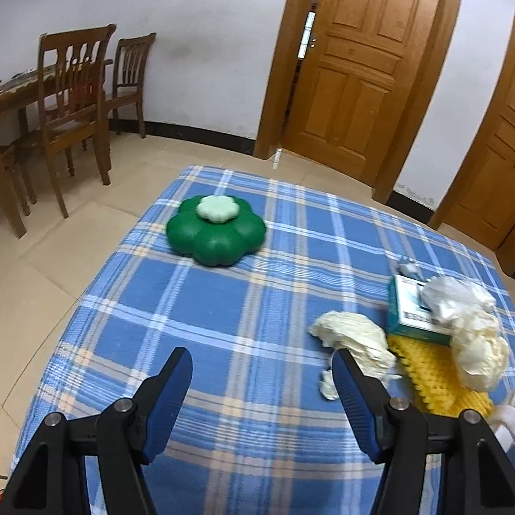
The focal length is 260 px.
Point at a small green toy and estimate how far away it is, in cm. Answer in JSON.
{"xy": [214, 229], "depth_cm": 22.6}
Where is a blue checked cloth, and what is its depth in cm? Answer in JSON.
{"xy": [262, 469], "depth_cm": 13.3}
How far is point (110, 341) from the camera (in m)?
0.17
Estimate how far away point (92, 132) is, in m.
0.97
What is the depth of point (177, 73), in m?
1.39
